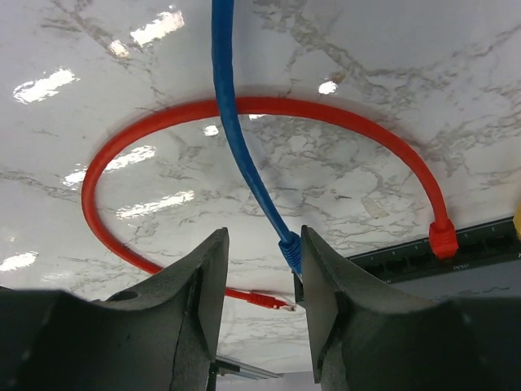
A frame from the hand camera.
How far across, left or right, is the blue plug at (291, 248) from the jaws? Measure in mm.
15 mm to the right

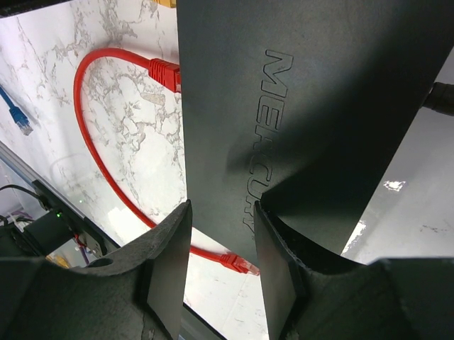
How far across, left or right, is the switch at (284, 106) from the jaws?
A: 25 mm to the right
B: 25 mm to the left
A

